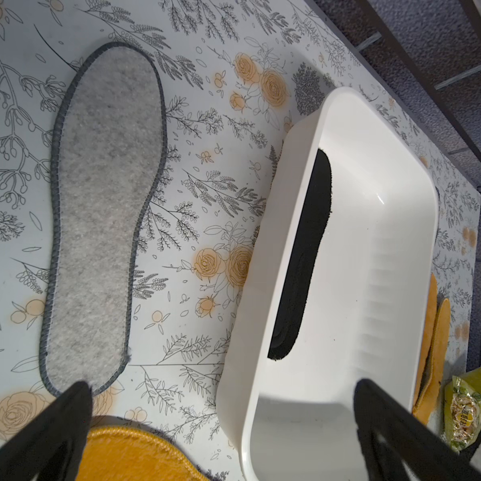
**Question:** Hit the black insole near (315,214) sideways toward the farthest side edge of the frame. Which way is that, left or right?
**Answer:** left

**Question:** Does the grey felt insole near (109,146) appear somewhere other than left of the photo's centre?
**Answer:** no

